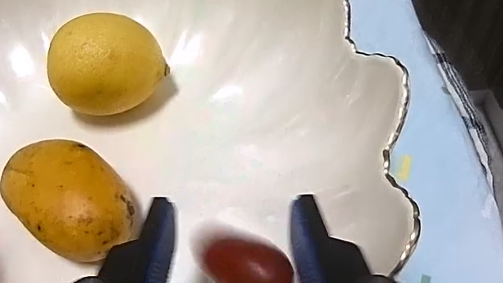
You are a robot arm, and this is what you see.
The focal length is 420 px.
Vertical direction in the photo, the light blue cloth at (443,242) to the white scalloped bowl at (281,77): up.
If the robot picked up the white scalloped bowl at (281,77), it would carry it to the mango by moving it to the left in the frame.
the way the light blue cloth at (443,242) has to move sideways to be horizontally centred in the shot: left.
